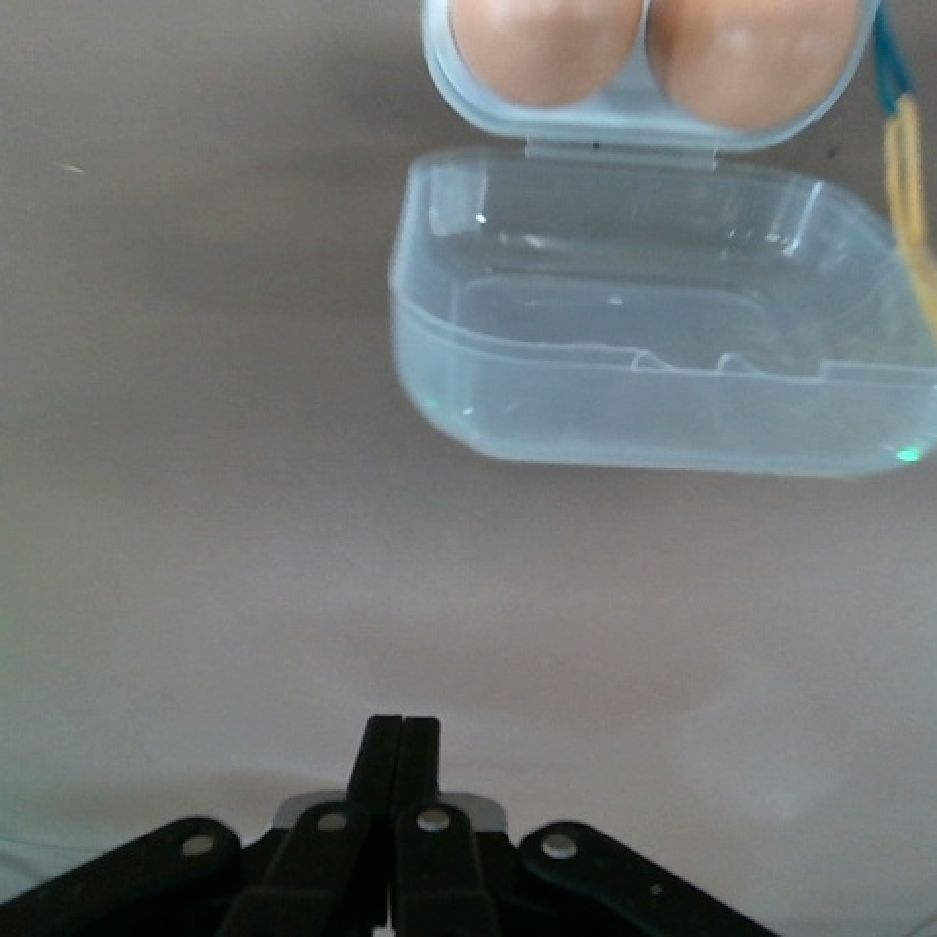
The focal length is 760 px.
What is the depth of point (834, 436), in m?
0.248
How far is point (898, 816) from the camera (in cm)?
48.6
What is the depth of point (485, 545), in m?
0.332
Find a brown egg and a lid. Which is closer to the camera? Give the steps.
Brown egg: at (543, 53), depth ≈ 15.8 cm
Lid: at (633, 112), depth ≈ 18.7 cm
Compare the depths: 15.8 < 18.7
Closer: brown egg
